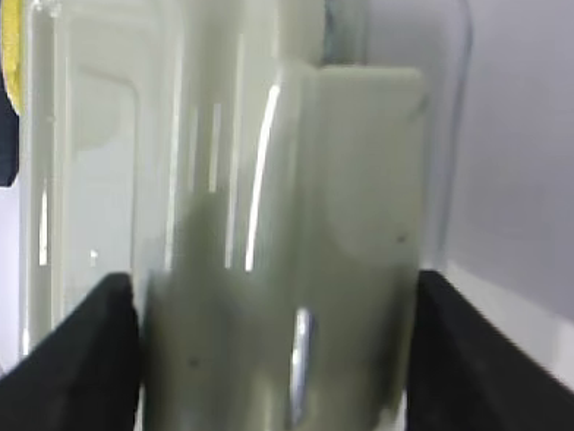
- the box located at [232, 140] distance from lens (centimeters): 8.9
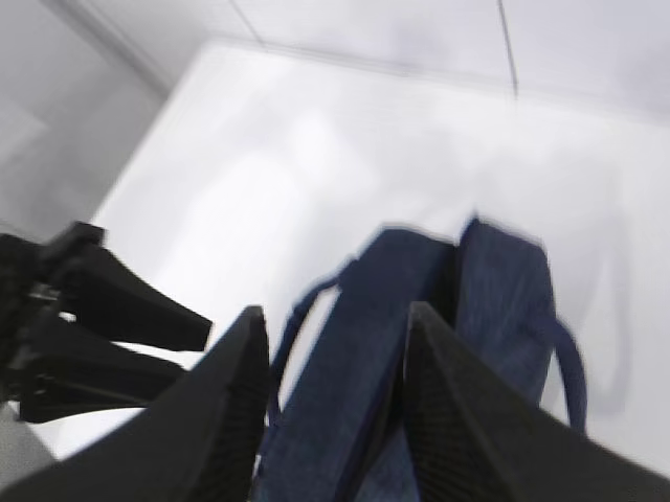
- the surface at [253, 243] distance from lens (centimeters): 55.6
